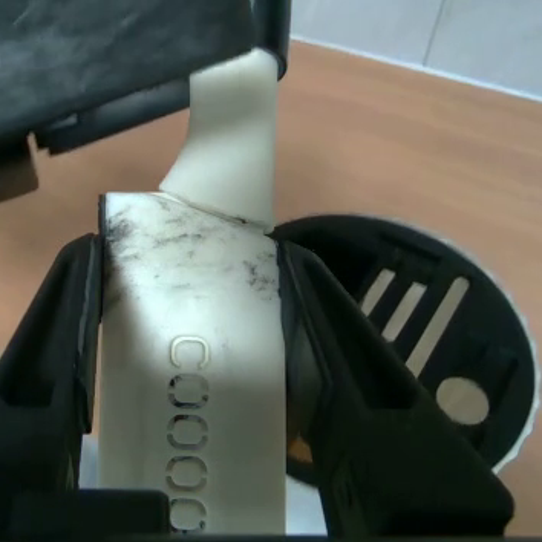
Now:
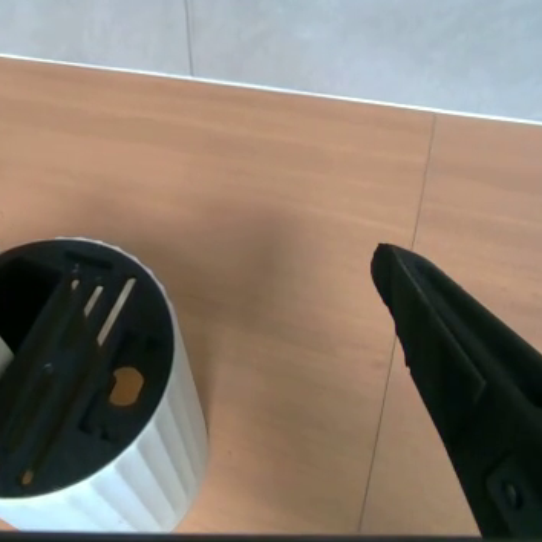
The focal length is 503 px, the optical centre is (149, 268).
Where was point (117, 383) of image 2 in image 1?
[436, 391]
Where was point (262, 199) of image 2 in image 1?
[492, 215]
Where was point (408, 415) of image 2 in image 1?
out of view
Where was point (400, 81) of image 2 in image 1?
out of view
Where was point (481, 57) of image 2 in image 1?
out of view
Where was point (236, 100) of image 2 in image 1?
[469, 100]
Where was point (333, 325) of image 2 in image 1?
out of view
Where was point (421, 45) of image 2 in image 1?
out of view
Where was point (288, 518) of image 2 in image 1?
out of view
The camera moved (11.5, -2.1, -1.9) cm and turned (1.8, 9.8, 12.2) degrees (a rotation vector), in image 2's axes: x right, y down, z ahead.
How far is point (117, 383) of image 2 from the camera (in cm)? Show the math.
Match in image 1: (436, 391)
Lens distortion: small
Corrected for the turn = (436, 391) rotated by (-1.8, -9.8, -12.2) degrees = (352, 347)
Disparity in x = 352 - 117 = 235 px
Pixels from centre = 352 - 149 = 203 px
Depth = (focal length * move right - pixels from centre * move ahead) / disparity = (503 * 11.5 - 203 * (-1.9)) / 235 = (5784.5 - (-385.7)) / 235 = 6170.2 / 235 = 26.3 cm
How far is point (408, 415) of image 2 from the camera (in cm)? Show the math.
Match in image 1: out of view, so can't triangulate
Depth by eye ~ 42.4 cm
